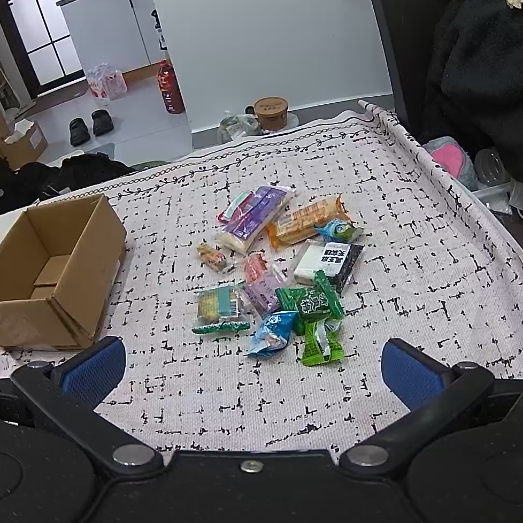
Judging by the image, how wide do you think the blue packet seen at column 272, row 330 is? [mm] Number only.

35

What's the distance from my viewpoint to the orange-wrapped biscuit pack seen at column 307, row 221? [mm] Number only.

493

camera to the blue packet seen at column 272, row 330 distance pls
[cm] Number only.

39.3

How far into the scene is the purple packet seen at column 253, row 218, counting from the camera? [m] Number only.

0.522

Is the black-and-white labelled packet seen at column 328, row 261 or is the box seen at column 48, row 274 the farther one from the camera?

box

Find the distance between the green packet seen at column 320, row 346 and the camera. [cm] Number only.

37.0

